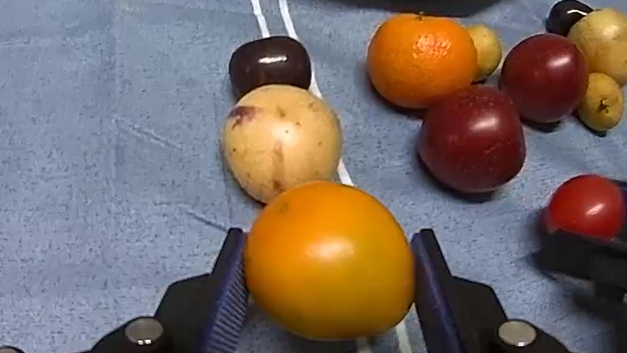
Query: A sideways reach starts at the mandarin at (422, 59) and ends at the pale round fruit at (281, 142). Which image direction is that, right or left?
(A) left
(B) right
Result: A
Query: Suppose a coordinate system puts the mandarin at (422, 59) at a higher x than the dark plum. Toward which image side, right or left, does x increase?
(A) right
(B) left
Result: A
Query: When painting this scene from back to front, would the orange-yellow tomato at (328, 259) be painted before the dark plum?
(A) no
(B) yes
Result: A
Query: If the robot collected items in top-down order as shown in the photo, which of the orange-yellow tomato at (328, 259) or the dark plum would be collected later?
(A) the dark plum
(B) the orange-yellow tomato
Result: B
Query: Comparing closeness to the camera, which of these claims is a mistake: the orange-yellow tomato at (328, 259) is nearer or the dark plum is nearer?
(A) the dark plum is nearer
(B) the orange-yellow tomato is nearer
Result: A
